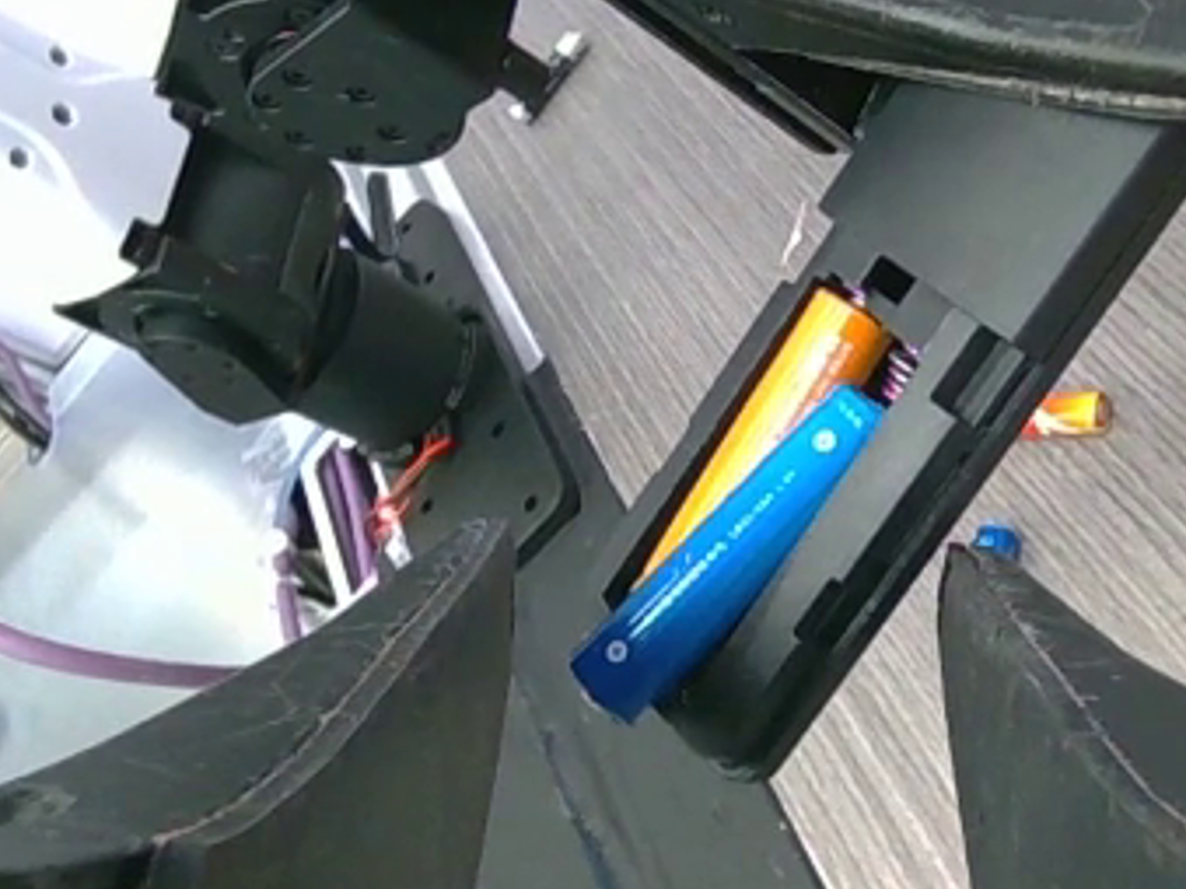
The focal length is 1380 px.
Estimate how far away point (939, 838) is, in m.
0.333
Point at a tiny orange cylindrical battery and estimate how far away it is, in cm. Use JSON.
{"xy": [837, 344], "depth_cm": 14.9}
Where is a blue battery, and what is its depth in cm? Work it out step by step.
Location: (683, 610)
Opposite edges: (596, 702), (878, 409)
Size in the image = √((878 - 596)² + (702 - 409)²) = 407 px
Physical size ≈ 4.3 cm
Distance = focal length · physical size / size in the image = 1380 · 4.3 / 407 = 14.6 cm
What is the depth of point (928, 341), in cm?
14.2
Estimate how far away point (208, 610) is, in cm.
57.7
